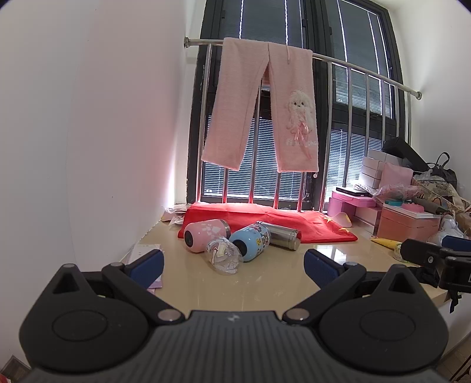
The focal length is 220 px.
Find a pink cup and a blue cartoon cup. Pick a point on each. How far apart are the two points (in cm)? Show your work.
Pink cup: pixel (203, 236), depth ~ 56.0 cm
Blue cartoon cup: pixel (252, 241), depth ~ 52.7 cm
Offset in the image plane ~ 12.3 cm
Depth offset = 56.0 - 52.7 = 3.3 cm
Straight-line distance = sqrt(offset in the image plane**2 + depth offset**2) = sqrt(12.3**2 + 3.3**2) = 12.7 cm
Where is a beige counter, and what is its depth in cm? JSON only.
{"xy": [265, 283], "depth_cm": 45.2}
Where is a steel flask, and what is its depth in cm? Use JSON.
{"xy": [281, 235], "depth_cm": 63.8}
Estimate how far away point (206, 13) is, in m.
0.971
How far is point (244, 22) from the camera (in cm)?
102.9
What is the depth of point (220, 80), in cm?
91.6
